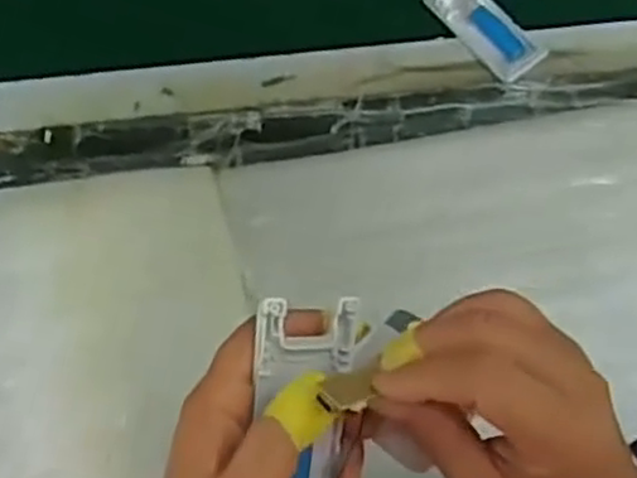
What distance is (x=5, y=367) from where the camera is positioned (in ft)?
1.95

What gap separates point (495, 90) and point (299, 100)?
0.482 feet

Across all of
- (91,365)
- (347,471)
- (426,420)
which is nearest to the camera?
(426,420)

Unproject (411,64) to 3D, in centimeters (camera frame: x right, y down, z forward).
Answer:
(7.0, -13.2, 66.3)

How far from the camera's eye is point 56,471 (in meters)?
0.58

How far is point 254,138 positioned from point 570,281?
256mm

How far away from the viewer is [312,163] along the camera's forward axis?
0.64 m

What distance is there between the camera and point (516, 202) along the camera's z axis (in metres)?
0.64

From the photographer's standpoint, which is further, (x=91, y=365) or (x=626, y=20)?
(x=626, y=20)

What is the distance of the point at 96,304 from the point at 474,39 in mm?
346

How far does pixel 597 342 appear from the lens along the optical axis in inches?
24.67

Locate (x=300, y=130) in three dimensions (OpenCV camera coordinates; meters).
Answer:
(-0.014, -0.080, 0.645)

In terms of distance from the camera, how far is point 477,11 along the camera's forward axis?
66.7cm

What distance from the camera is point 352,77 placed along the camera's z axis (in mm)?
658

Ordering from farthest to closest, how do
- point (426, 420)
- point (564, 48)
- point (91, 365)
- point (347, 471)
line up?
point (564, 48)
point (91, 365)
point (347, 471)
point (426, 420)

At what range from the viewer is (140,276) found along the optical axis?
1.981 ft

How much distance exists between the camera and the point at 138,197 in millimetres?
620

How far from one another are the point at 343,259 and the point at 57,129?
23.6cm

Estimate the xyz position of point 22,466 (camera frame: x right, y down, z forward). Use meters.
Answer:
(-0.209, 0.160, 0.582)

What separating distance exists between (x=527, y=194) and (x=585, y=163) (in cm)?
4.9

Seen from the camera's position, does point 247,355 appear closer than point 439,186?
Yes

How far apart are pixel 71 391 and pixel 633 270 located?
41.6 cm

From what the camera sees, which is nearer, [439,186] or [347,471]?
[347,471]
